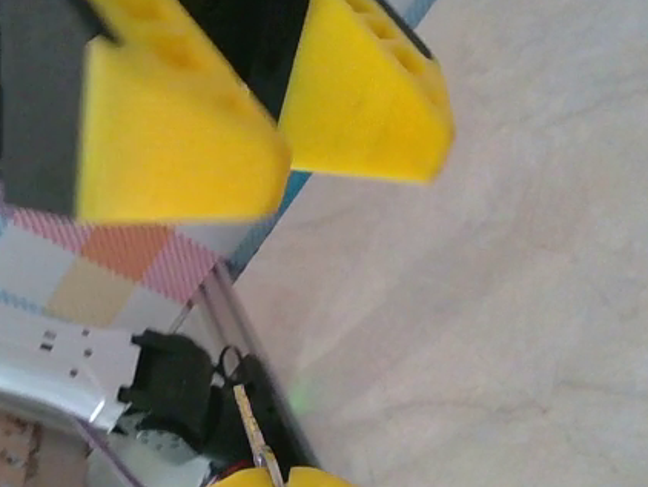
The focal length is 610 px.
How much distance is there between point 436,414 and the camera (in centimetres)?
41.0

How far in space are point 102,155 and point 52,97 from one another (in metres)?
0.01

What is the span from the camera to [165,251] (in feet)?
2.52

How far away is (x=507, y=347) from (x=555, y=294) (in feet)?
0.15

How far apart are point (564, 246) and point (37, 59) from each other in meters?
0.36

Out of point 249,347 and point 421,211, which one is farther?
point 249,347

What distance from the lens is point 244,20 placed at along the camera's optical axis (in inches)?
7.06

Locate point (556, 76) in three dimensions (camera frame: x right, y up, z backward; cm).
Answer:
(17.6, 12.7, -48.3)

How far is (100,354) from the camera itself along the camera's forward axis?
1.416ft

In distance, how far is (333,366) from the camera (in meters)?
0.52

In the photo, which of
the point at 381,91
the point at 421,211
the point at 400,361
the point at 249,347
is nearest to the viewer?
the point at 381,91

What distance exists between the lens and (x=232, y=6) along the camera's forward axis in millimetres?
174

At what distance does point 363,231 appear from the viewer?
0.58 m

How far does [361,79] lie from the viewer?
0.536 ft

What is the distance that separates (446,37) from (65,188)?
58.4 centimetres

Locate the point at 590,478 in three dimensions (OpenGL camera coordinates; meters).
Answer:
(0.137, -0.122, -0.316)

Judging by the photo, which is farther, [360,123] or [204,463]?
[204,463]
